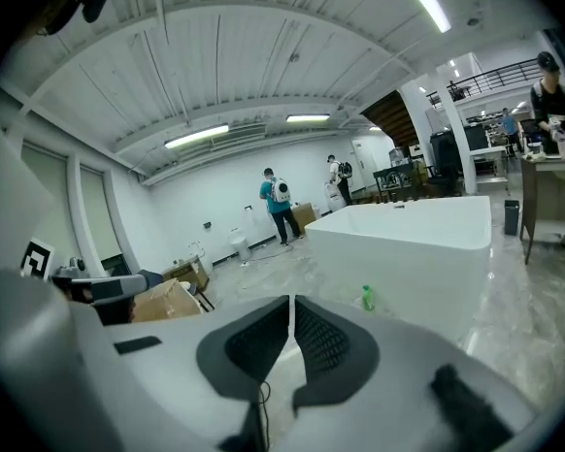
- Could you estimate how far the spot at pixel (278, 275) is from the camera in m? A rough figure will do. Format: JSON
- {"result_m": 2.0}
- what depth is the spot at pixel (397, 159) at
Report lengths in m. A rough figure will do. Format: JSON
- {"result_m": 3.6}
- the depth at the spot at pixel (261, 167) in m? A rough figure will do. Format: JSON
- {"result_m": 4.0}
